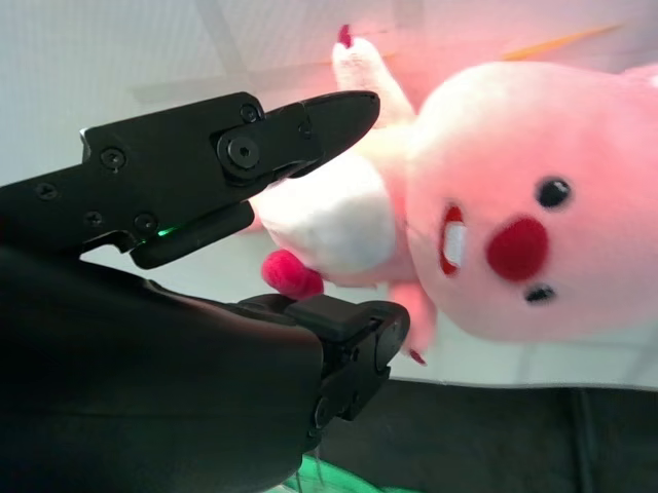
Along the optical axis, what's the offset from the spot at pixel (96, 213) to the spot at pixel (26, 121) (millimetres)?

189 mm.

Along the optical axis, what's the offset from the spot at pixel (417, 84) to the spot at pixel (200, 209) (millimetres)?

-113 mm.

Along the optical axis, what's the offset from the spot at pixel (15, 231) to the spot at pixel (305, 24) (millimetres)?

121 mm.

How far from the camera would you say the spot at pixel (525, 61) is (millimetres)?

175 mm.

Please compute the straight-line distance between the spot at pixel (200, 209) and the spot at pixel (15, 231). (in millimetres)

30 mm.

